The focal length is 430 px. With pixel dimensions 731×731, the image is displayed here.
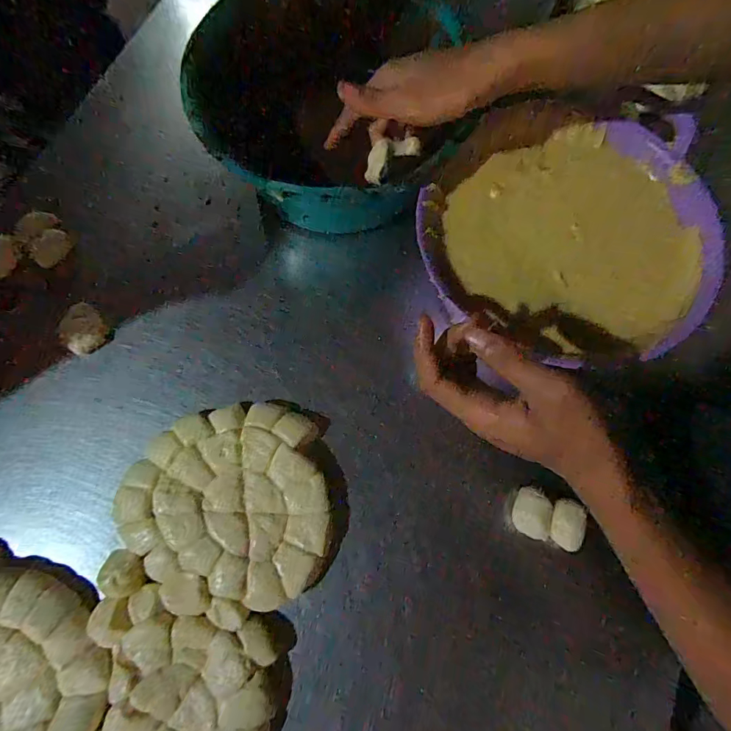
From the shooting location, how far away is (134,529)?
0.41m

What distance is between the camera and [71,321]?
1.563 ft

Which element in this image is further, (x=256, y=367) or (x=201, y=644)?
(x=256, y=367)

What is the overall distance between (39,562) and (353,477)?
12.41 inches

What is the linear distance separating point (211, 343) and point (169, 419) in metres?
0.10

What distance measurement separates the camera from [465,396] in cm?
27.6

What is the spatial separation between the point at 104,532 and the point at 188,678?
15.6 cm

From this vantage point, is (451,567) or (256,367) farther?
(256,367)

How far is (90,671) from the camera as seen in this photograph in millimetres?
371

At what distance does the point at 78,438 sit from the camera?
45.1 centimetres

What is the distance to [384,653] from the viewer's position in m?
0.40

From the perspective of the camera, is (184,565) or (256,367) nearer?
(184,565)

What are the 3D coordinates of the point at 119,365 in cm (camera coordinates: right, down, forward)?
(-27.1, 0.0, 47.1)

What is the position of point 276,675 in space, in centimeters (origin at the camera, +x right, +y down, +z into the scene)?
(-8.0, 28.0, 38.6)

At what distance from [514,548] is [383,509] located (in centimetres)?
13.4

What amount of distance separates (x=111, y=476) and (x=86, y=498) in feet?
0.10

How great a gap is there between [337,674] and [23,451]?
38.9 cm

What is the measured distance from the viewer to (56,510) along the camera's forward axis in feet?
1.42

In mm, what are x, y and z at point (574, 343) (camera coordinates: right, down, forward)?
(195, -20, 398)

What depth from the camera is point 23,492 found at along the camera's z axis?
0.44 metres

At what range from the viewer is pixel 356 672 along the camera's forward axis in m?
0.40
